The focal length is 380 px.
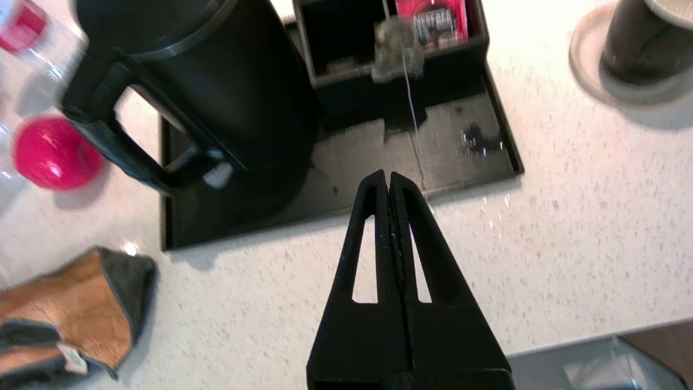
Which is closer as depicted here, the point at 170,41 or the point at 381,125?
the point at 170,41

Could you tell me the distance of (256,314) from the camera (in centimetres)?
37.5

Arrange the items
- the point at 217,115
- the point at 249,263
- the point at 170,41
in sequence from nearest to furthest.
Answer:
the point at 170,41
the point at 217,115
the point at 249,263

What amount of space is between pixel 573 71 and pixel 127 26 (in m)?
0.395

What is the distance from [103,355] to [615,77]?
0.553m

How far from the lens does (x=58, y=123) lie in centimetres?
41.5

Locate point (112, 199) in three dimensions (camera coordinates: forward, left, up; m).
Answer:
(0.445, 0.269, -0.005)

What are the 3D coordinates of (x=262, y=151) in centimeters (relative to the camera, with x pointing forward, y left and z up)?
(38.1, 8.2, 4.4)

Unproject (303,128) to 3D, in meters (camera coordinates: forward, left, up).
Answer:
(0.396, 0.044, 0.069)

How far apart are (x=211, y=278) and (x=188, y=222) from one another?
2.65 inches

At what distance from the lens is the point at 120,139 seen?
0.912 ft

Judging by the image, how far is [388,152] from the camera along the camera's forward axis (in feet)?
1.289

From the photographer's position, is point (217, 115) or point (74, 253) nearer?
point (217, 115)

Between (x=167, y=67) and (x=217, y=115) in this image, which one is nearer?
(x=167, y=67)

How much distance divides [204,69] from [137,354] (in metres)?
0.294

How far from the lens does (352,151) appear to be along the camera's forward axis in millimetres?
401

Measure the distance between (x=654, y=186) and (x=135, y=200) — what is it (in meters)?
0.526

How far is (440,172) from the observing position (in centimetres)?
37.6

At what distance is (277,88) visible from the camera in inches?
13.25

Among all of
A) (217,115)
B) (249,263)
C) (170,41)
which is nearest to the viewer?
(170,41)

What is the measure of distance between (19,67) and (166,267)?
0.370m

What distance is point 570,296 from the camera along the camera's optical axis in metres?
0.322

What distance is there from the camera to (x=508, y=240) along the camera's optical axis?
347mm
